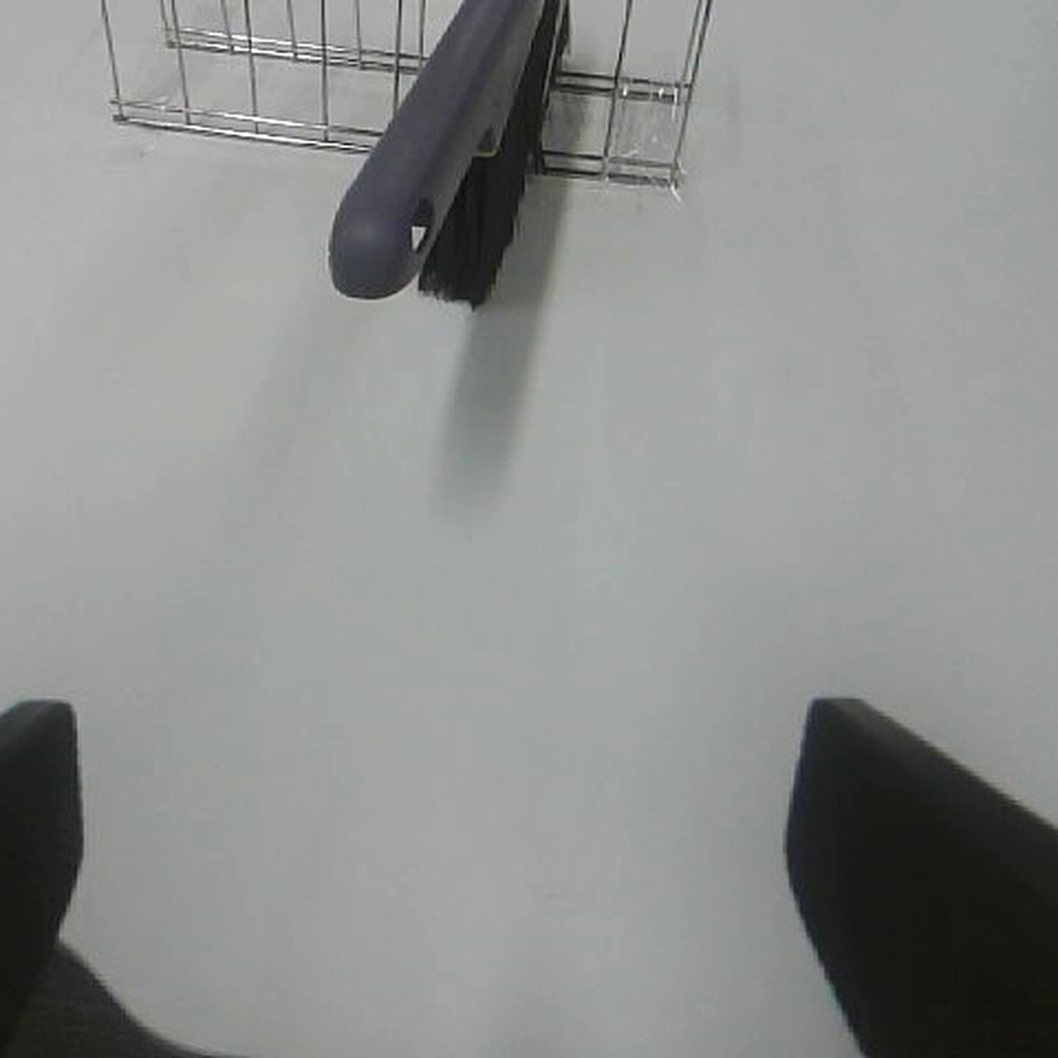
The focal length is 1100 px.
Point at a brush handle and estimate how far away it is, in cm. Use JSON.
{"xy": [452, 111], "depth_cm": 35.7}
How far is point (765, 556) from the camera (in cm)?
42.1
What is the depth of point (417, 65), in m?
0.631
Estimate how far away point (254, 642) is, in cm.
38.9
